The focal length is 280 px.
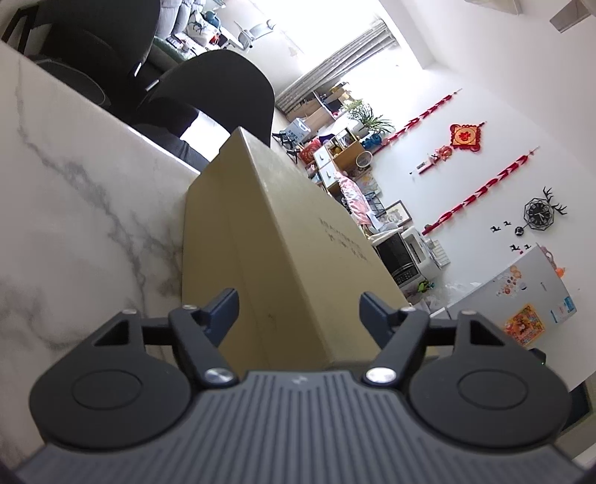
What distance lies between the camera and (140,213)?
27.2cm

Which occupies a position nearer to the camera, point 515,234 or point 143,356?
point 143,356

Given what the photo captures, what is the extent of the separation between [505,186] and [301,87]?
3523mm

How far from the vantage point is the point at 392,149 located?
3.080m

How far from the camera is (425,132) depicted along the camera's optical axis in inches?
111.96

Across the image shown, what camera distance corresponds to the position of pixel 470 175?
2.292 m

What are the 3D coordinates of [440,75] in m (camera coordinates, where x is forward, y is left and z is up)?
(3.007, -1.930, 2.151)

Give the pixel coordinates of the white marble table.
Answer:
(74,208)

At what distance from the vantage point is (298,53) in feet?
12.889

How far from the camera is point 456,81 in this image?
9.130 feet

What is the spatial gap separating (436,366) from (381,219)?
2.802 meters

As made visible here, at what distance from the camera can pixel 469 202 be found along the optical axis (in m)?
2.200

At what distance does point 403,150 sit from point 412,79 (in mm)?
1400

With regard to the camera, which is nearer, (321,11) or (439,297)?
(439,297)

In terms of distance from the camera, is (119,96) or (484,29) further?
(484,29)

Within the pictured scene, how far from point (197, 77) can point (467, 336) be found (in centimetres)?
95.2

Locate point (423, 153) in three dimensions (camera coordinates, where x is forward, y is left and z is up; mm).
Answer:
(2760, -1361, 868)

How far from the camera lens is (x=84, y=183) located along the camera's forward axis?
223mm

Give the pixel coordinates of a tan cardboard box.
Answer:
[283,238]
